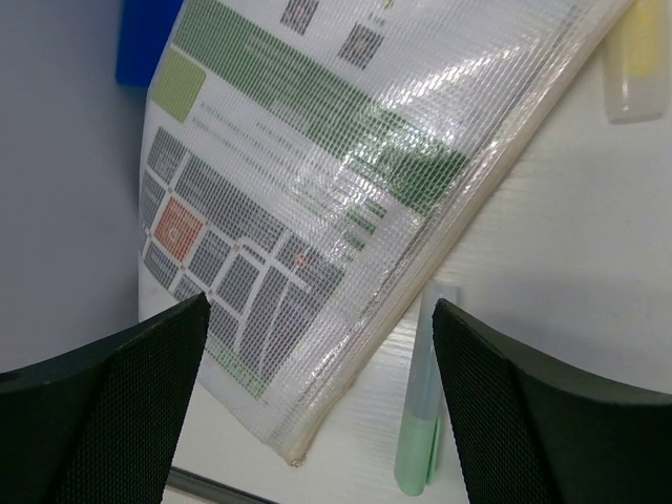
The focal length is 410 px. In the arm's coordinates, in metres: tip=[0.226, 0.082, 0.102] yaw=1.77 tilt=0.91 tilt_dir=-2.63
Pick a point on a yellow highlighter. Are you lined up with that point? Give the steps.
Yellow highlighter: at (635, 51)
Spot straight below the gripper: (381, 282)
Offset right in the picture ≈ 0.116 m
Offset up in the picture ≈ 0.109 m
Picture right, in the arm's axes = (cos(yaw), sin(yaw)) = (cos(1.77), sin(1.77)) = (-0.198, 0.980)
Picture up, in the arm's axes = (-sin(yaw), cos(yaw)) = (-0.980, -0.198)
Move = offset right × picture right + offset up × picture up = 0.116 × (-0.198, 0.980) + 0.109 × (-0.980, -0.198) = (-0.130, 0.092) m
New position = tip + move = (0.226, 0.082) + (-0.130, 0.092) = (0.096, 0.174) m
Distance to move = √((-0.130)² + 0.092²) = 0.159 m
Lined up (within 0.02 m)? 0.159 ≥ 0.02, so no
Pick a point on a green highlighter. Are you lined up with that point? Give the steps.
Green highlighter: at (421, 420)
Spot straight below the gripper: (381, 282)
Offset right in the picture ≈ 0.025 m
Offset up in the picture ≈ -0.072 m
Picture right, in the arm's axes = (cos(yaw), sin(yaw)) = (cos(1.77), sin(1.77)) = (-0.198, 0.980)
Picture up, in the arm's axes = (-sin(yaw), cos(yaw)) = (-0.980, -0.198)
Move = offset right × picture right + offset up × picture up = 0.025 × (-0.198, 0.980) + (-0.072) × (-0.980, -0.198) = (0.066, 0.039) m
New position = tip + move = (0.226, 0.082) + (0.066, 0.039) = (0.292, 0.121) m
Distance to move = √(0.066² + 0.039²) = 0.077 m
Lined up (within 0.02 m)? 0.077 ≥ 0.02, so no
